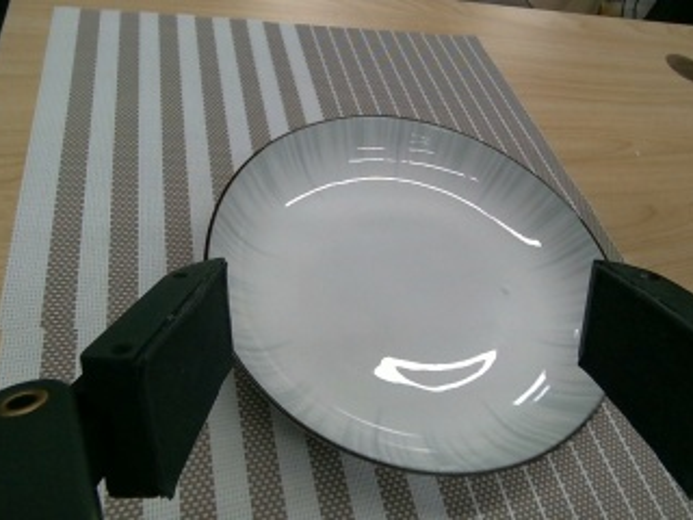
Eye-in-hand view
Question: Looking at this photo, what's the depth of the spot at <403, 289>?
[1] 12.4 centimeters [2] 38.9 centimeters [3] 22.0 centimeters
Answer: 3

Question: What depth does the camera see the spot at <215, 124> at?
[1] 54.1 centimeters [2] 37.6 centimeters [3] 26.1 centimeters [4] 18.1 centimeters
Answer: 3

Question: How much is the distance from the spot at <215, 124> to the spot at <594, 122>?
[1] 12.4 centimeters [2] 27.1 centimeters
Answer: 2

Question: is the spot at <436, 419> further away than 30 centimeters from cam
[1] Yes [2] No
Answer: 2

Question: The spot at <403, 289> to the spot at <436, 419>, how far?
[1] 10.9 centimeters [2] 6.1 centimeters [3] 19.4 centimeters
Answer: 2

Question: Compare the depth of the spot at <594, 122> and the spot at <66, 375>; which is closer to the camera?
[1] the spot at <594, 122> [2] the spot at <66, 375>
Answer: 2

